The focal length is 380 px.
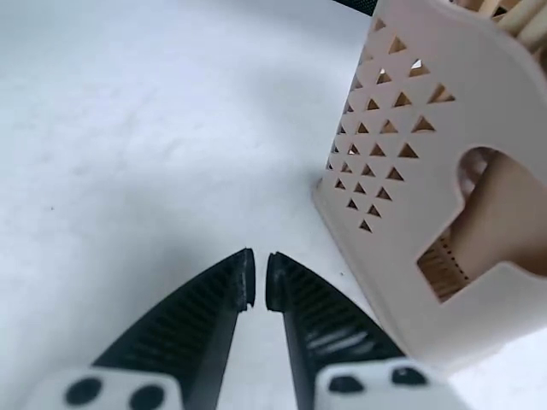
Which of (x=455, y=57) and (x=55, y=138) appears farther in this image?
(x=55, y=138)

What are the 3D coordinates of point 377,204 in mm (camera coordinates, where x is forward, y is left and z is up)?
(197, -49, 0)

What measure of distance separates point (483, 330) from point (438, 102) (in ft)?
0.299

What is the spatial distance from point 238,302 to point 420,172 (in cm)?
9.2

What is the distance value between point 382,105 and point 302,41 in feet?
0.767

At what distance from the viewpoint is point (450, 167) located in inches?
5.63

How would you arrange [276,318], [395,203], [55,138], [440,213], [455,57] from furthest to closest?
1. [55,138]
2. [276,318]
3. [395,203]
4. [440,213]
5. [455,57]

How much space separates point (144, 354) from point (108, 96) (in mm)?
273

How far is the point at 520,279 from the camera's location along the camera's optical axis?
0.128 m

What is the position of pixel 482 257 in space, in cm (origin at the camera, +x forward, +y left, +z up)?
(14.6, -7.6, -2.0)

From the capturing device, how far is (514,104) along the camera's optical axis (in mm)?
112

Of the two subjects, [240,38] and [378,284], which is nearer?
[378,284]

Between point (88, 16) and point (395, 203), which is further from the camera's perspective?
point (88, 16)

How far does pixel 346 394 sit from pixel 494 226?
94 millimetres

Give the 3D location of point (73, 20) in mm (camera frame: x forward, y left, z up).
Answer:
(358, 193, 171)

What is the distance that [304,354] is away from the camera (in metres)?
0.087

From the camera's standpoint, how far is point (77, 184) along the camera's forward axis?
254mm

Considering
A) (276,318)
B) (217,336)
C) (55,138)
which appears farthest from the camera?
(55,138)

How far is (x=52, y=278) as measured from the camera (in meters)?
0.216

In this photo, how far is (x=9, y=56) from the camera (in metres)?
0.321

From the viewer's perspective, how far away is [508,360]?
0.715 ft

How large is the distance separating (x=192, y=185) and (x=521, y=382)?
0.750 feet

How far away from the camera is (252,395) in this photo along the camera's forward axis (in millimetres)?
194
